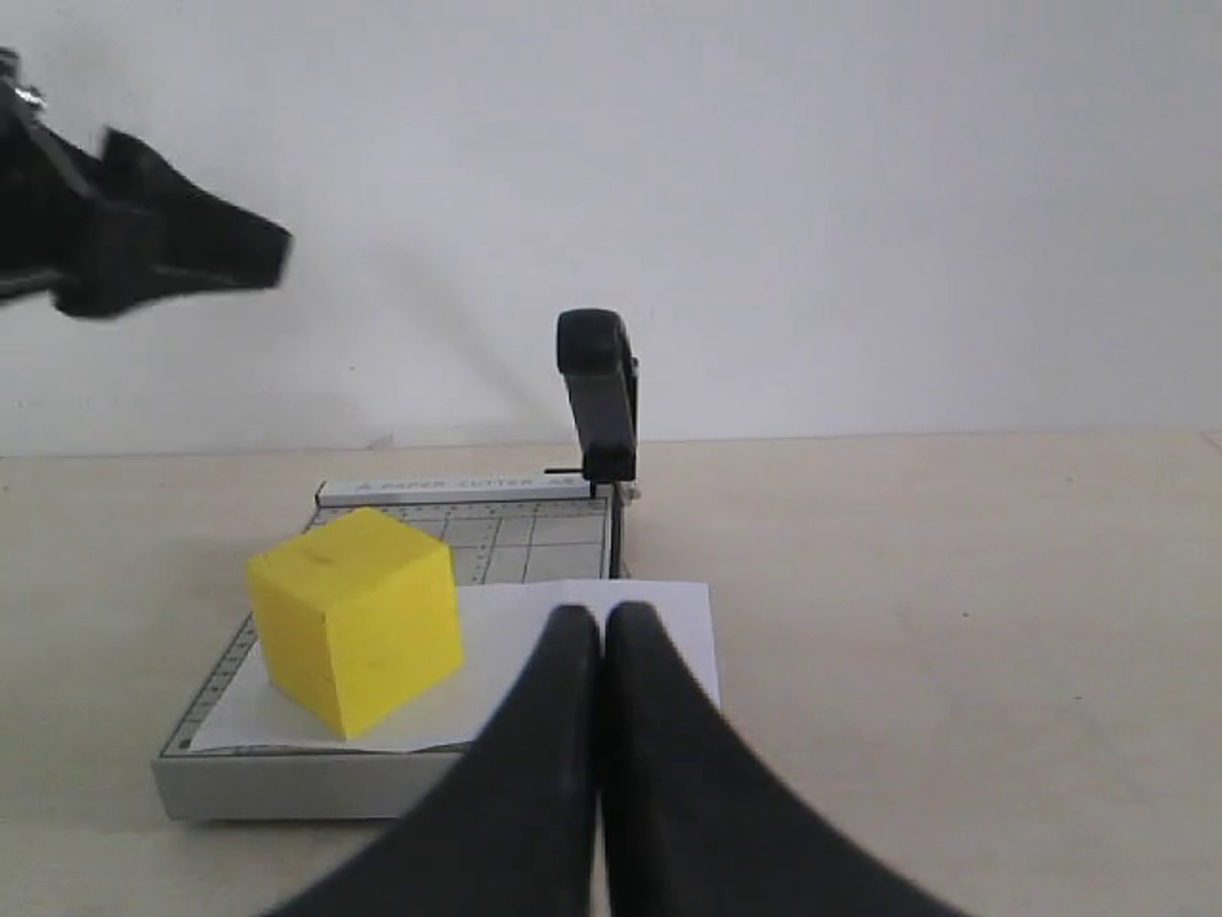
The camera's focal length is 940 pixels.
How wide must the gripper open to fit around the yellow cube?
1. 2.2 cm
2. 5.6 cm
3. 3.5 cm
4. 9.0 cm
4
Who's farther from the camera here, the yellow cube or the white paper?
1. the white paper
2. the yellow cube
1
